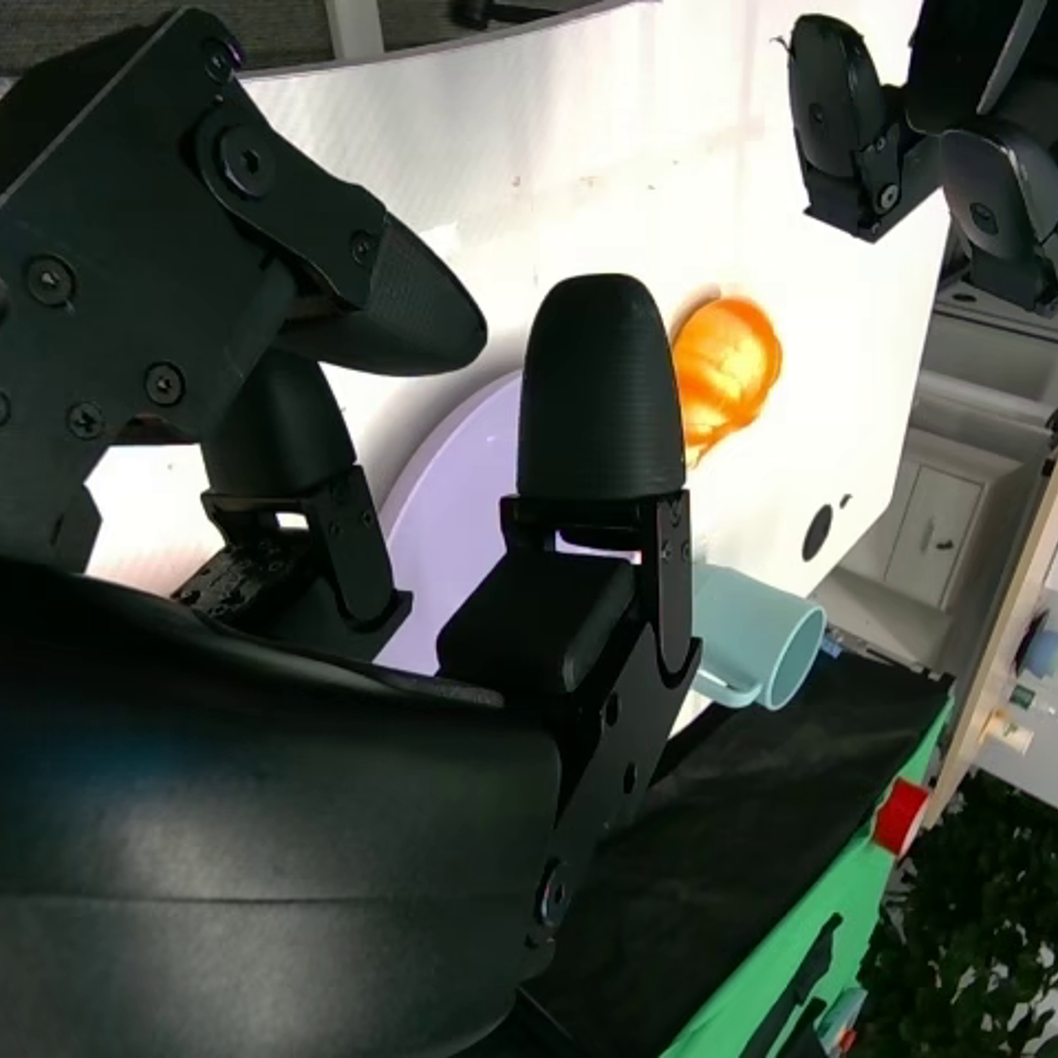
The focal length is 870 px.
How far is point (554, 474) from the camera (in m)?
0.128
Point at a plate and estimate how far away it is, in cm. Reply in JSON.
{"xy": [448, 519], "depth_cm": 38.1}
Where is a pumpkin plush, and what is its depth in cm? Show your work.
Pixel: (730, 371)
Opposite edges: (719, 296), (738, 431)
Span in pixels = √((738 − 719)² + (431 − 296)²) = 136 px
True span ≈ 7.8 cm
Depth = focal length × true span ÷ span in pixels = 870 × 7.8 ÷ 136 = 49.9 cm
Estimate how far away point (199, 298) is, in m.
0.077
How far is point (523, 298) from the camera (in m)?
0.377
